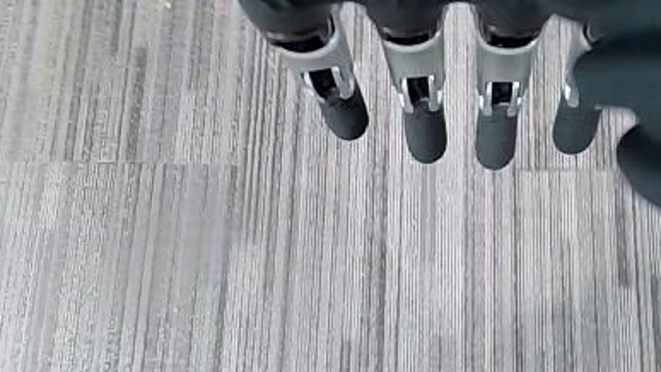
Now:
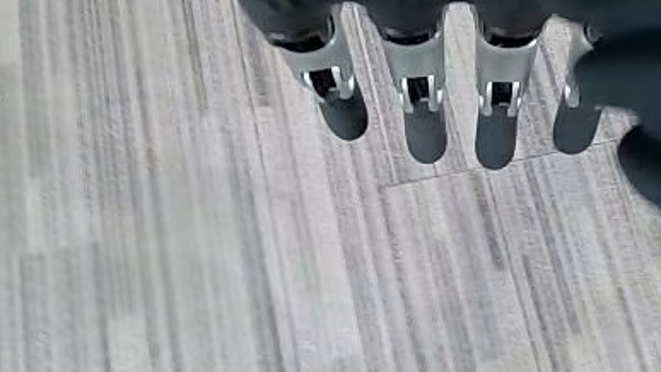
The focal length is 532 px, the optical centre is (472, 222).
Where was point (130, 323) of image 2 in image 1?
[249, 251]
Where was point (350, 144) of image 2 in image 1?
hidden
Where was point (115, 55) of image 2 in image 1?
out of view
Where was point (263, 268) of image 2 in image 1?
[383, 227]
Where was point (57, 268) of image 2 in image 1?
[193, 182]
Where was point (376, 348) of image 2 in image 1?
[477, 336]
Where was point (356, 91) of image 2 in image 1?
on the gripper
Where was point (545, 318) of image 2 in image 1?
out of view
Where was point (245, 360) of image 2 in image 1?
[347, 315]
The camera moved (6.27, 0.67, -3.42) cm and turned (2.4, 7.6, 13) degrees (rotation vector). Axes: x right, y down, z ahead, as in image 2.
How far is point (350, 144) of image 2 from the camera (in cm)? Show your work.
Match in image 1: hidden, so can't triangulate
Estimated depth: about 58.2 cm
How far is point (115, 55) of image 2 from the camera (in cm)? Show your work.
Match in image 1: out of view, so can't triangulate
Estimated depth: about 56.8 cm
